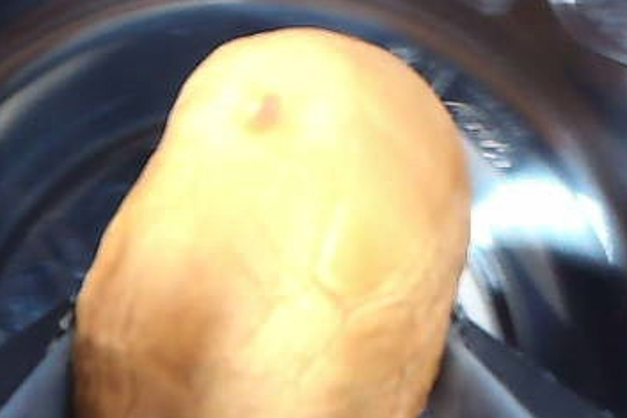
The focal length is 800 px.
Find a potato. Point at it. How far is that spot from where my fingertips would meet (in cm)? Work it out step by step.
Where the fingertips would meet: pixel (264, 319), depth ≈ 13.4 cm
Potato: pixel (272, 306), depth ≈ 9.3 cm
Forward = object depth − fingertip depth = 9.3 − 13.4 = -4.1 cm
Right of the fingertips ≈ 0.1 cm
Down from the fingertips ≈ -0.9 cm
Straight-line distance = √(forward² + right² + down²) = √((-4.1)² + 0.1² + (-0.9)²) = 4.2 cm
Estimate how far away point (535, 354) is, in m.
0.185
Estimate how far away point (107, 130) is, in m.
0.205
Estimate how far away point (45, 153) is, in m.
0.204
